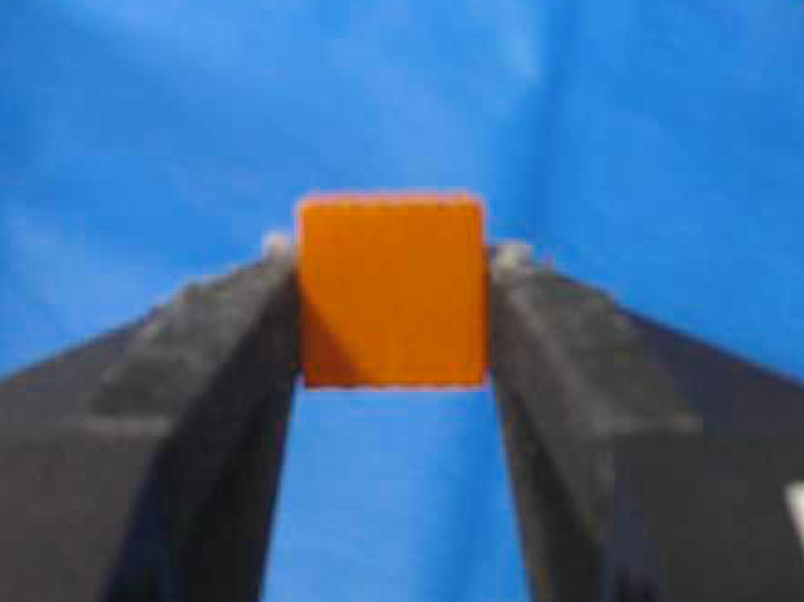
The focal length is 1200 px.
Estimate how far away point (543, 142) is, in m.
0.397
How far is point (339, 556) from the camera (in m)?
0.387
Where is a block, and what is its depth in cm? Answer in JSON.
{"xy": [394, 289], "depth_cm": 15.5}
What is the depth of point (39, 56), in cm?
40.2
